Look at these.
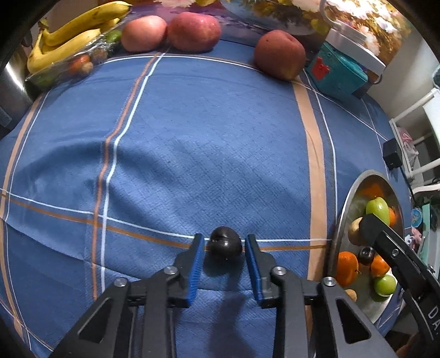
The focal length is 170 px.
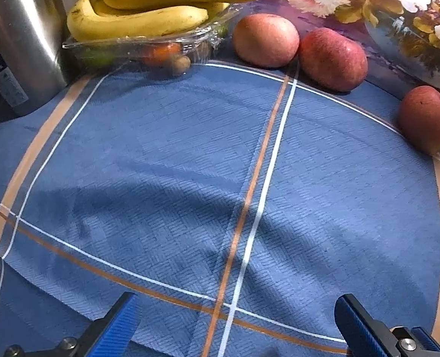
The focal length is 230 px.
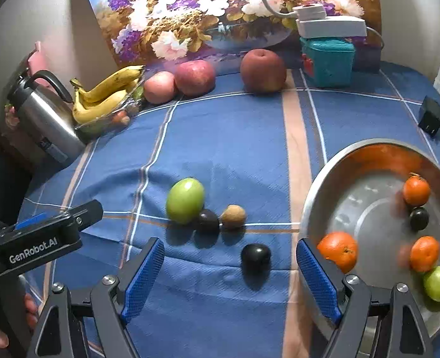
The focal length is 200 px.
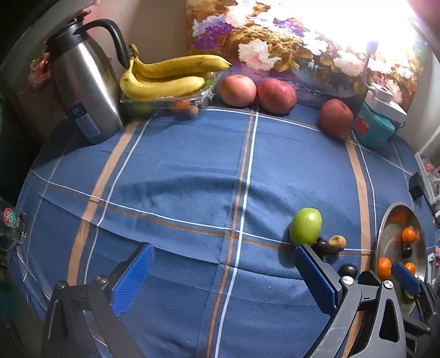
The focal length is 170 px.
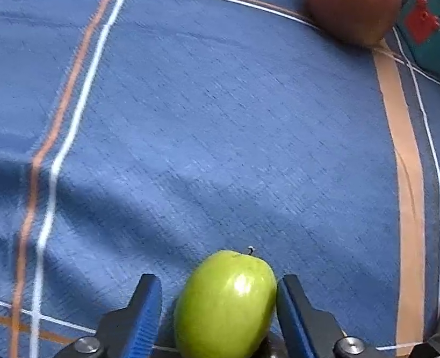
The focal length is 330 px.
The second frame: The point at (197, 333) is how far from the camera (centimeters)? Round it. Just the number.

12

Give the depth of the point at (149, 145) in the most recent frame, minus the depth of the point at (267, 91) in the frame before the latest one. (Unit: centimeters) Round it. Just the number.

-10

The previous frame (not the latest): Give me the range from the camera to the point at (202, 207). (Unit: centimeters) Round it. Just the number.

22

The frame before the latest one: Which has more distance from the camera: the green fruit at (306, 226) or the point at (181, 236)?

point at (181, 236)

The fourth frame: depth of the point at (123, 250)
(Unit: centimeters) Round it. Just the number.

19

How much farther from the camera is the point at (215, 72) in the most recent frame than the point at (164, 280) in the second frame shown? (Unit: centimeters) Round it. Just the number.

5

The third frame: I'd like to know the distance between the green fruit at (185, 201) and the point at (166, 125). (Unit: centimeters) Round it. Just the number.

18

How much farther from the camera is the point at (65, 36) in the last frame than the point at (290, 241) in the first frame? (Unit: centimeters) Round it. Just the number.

3

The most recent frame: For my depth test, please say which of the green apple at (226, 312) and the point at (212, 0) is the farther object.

point at (212, 0)

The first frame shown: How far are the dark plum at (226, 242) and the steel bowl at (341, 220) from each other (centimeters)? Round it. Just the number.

11

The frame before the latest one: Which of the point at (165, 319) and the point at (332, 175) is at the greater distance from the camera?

point at (332, 175)

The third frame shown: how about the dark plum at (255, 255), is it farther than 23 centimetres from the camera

No

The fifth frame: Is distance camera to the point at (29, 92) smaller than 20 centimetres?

Yes

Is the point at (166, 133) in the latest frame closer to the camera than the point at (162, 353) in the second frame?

No

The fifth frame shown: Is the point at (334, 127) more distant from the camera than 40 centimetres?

No

